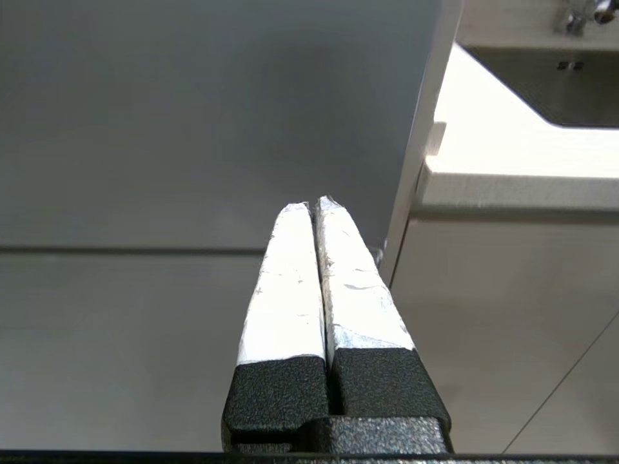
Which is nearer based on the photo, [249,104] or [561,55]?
[249,104]

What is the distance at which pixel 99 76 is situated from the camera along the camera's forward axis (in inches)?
9.16

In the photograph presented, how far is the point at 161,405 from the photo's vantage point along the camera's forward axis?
0.469m

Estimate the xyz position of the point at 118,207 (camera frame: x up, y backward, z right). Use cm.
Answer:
(1.7, -29.1, -13.7)

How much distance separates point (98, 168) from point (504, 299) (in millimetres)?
463

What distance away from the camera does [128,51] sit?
0.226m

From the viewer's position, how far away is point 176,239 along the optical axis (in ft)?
1.035

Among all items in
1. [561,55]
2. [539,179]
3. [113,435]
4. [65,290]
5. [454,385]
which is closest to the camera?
[65,290]

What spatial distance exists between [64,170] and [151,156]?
60 mm

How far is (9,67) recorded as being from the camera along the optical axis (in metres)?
0.223

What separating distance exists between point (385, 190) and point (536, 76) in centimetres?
67.3

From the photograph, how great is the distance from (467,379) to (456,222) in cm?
31.9

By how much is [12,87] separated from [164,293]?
192mm

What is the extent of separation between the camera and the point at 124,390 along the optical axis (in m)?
0.443

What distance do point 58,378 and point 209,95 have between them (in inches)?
14.10

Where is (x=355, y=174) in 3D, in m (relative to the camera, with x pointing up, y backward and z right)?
(0.041, -0.301, 0.032)

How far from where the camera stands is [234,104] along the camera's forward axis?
0.255 metres

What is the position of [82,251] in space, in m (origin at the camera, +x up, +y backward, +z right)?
(-0.015, -0.314, -0.178)

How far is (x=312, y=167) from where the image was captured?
29.2cm

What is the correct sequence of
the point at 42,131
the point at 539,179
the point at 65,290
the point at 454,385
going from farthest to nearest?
1. the point at 454,385
2. the point at 539,179
3. the point at 65,290
4. the point at 42,131

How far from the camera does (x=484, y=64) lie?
2.612ft

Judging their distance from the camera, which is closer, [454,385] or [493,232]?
[493,232]

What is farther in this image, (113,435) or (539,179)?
(113,435)
